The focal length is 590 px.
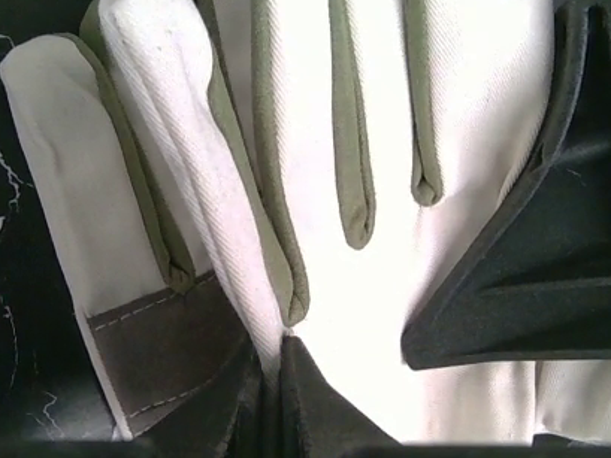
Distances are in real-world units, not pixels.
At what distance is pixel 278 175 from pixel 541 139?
3.00 inches

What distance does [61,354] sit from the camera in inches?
6.74

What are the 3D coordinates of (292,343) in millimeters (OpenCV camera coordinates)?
(-3, 26, 133)

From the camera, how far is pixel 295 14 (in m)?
0.135

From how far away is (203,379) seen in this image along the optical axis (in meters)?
0.186

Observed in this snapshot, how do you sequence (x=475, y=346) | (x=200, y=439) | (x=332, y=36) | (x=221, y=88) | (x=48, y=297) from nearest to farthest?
(x=200, y=439) → (x=221, y=88) → (x=332, y=36) → (x=48, y=297) → (x=475, y=346)

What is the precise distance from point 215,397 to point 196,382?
9.2 cm

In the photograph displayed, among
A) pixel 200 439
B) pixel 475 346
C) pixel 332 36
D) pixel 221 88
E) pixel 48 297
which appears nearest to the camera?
pixel 200 439

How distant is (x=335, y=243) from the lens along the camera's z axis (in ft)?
0.542

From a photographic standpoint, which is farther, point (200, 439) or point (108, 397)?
point (108, 397)

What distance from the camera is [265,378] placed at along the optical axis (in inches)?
4.93

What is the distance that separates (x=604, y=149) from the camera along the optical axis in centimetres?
16.0

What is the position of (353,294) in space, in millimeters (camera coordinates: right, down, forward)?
(14, 20, 177)

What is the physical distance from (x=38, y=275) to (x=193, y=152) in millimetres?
89

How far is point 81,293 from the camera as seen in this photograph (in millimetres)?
173

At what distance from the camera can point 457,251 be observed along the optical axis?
0.192 meters

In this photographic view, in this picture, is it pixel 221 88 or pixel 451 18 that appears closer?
pixel 221 88

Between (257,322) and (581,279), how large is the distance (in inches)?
4.00

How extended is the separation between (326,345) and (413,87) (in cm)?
7.9

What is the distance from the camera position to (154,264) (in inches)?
7.09

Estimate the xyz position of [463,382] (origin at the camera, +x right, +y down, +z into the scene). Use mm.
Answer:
(55, 54, 203)

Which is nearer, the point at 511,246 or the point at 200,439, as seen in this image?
the point at 200,439

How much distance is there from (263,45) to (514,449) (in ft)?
0.377
